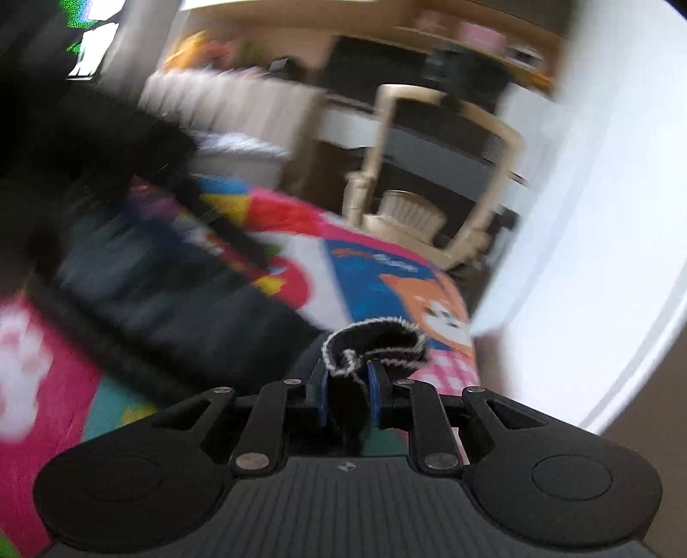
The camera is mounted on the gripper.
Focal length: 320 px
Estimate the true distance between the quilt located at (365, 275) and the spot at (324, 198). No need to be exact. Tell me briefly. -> Looks like 138 cm.
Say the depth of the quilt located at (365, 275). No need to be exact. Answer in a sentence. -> I'd say 35 cm.
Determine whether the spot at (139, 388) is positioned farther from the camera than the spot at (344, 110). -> no
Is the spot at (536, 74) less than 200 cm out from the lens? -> yes
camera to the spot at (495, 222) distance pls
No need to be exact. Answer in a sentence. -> The spot at (495, 222) sits about 92 cm away.
